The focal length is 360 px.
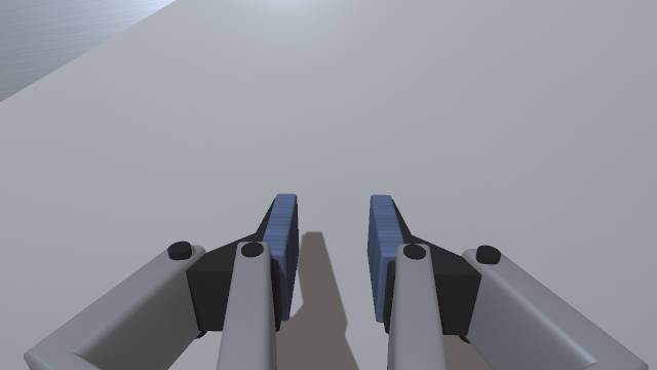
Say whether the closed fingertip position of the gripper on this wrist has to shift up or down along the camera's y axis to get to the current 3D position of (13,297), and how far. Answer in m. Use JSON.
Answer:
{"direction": "down", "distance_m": 0.030}

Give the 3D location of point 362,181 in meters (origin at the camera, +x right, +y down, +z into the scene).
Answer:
(0.011, -0.001, 0.117)

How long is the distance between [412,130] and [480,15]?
3.9 cm

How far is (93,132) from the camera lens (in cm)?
12.3

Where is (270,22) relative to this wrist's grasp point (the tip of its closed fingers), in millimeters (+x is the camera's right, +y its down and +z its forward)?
(-20, -63, 10)

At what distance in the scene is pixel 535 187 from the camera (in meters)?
0.113

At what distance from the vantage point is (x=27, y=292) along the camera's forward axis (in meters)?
0.132

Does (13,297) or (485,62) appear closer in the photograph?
(485,62)

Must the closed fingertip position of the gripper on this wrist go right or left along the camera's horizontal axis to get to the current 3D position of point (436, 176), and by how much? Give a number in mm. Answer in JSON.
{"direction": "right", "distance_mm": 33}

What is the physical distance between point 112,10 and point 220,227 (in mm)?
80

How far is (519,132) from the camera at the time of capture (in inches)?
4.39

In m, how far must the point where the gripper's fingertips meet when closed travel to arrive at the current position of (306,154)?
0.027

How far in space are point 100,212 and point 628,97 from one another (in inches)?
6.86

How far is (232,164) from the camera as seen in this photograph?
12.0cm

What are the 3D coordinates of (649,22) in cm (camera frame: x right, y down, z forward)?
(9.3, -4.7, 10.5)

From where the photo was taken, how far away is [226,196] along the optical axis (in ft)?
0.400

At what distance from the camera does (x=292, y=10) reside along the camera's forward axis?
0.113m

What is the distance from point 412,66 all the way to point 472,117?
2.5 cm

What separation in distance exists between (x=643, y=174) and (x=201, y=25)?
0.145 meters

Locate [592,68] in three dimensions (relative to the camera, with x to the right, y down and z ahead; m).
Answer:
(0.079, -0.035, 0.108)

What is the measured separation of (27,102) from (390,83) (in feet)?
0.406

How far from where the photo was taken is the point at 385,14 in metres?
0.111

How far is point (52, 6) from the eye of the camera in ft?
0.398
